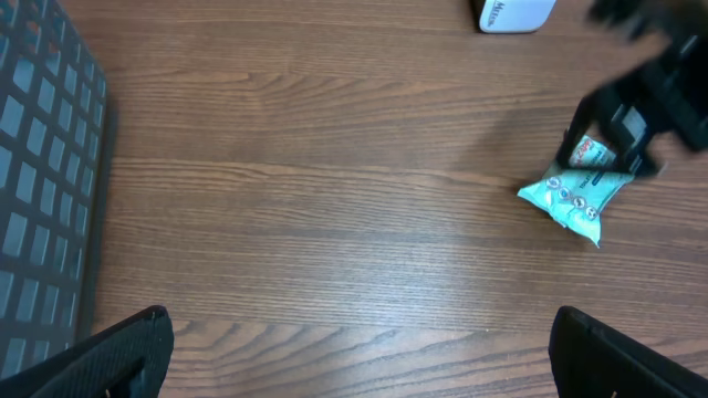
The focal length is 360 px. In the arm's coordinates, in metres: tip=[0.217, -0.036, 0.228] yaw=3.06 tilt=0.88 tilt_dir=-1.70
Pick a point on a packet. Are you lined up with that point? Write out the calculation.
Packet: pixel (573, 192)
Where the gripper would land if lowered vertically: (336, 350)
Error right in the picture ≈ 0.226 m
Error up in the picture ≈ 0.143 m
Picture right, in the arm's axes = (cos(yaw), sin(yaw)) = (cos(3.06), sin(3.06)) = (-0.997, 0.082)
Picture up, in the arm's axes = (-sin(yaw), cos(yaw)) = (-0.082, -0.997)
Move = error right × picture right + error up × picture up = 0.226 × (-0.997, 0.082) + 0.143 × (-0.082, -0.997) = (-0.237, -0.124) m
Goal = tip + move = (0.217, -0.036) + (-0.237, -0.124) = (-0.020, -0.160) m
Length of the move = √((-0.237)² + (-0.124)²) = 0.267 m
Lined up (within 0.02 m)? 0.267 ≥ 0.02, so no
